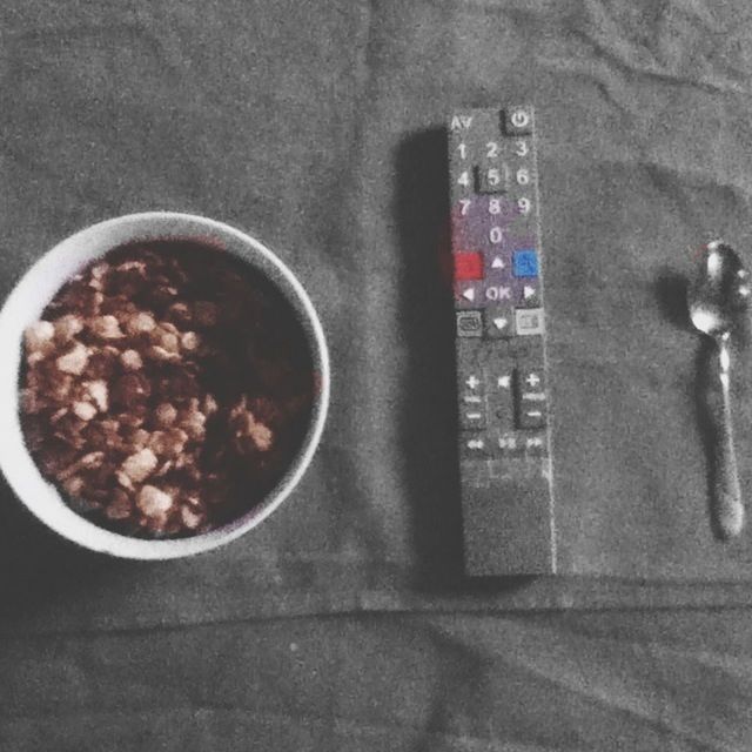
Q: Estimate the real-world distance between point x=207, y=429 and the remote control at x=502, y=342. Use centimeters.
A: Roughly 13.5 cm
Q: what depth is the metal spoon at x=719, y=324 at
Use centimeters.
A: Roughly 76.1 cm
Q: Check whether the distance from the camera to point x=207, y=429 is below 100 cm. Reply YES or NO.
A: YES
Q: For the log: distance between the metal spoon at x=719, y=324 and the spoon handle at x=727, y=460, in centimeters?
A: Roughly 5.9 cm
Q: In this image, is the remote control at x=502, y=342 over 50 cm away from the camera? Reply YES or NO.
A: YES
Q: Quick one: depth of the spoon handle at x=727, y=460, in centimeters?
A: Roughly 75.5 cm
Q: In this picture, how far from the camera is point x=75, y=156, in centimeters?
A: Roughly 77.0 cm
